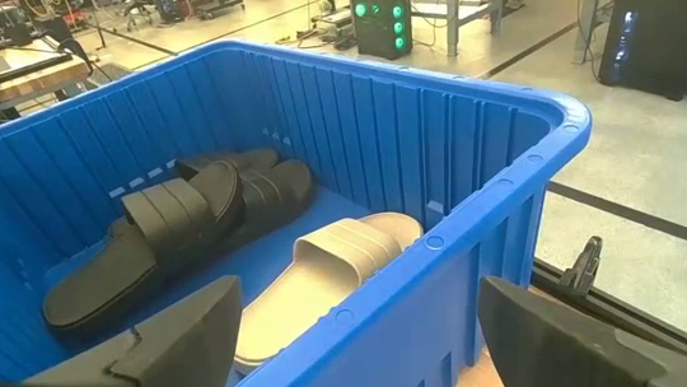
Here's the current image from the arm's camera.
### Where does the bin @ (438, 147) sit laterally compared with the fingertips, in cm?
9.9 cm right

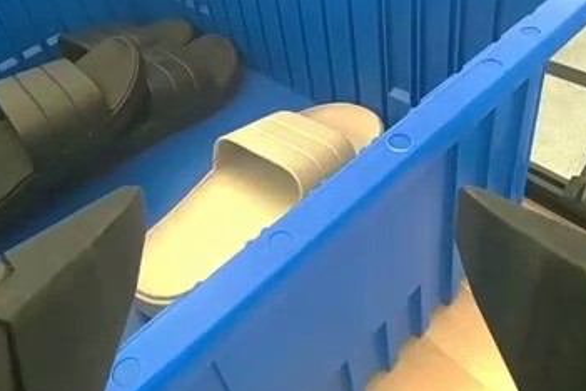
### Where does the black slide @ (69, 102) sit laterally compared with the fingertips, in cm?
17.6 cm left

